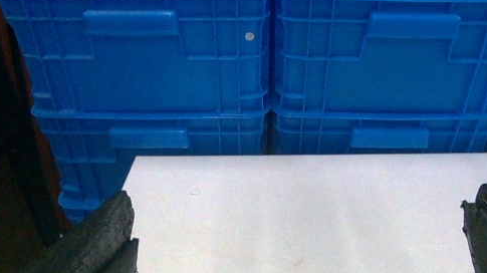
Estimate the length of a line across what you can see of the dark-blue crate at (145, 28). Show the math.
Actual size ≈ 29.0 cm
Edge pixels: (12, 27), (267, 29)
Apparent size = sqrt((267 - 12)^2 + (29 - 27)^2) = 255 px
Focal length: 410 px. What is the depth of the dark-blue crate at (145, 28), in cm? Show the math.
Depth = focal length * actual size / apparent size = 410 * 29.0 / 255 = 46.6 cm
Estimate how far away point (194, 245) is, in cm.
40.4
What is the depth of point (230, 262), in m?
0.386
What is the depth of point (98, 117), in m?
0.507
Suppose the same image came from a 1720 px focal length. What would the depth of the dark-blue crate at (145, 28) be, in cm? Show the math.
Depth = focal length * actual size / apparent size = 1720 * 29.0 / 255 = 195.6 cm
